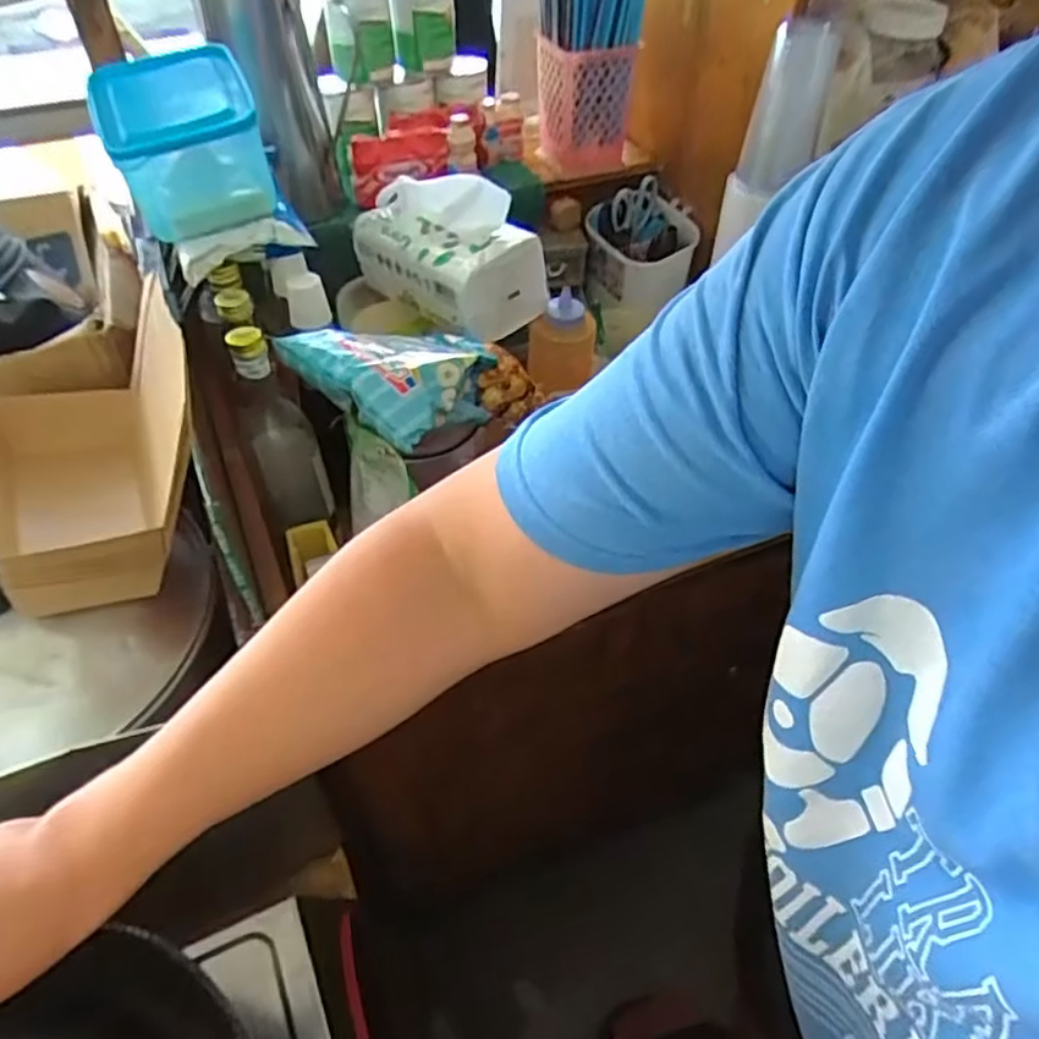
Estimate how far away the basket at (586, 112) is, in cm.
95.2
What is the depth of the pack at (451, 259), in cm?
76.4
